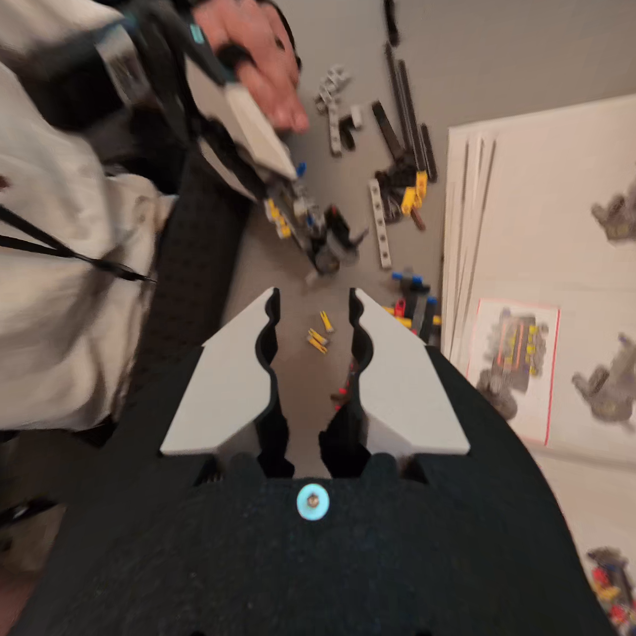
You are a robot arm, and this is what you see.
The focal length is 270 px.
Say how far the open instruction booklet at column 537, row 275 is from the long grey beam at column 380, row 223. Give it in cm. 13.0 cm
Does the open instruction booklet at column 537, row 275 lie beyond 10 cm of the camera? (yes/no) yes
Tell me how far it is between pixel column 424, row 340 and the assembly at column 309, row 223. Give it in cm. 13.1 cm
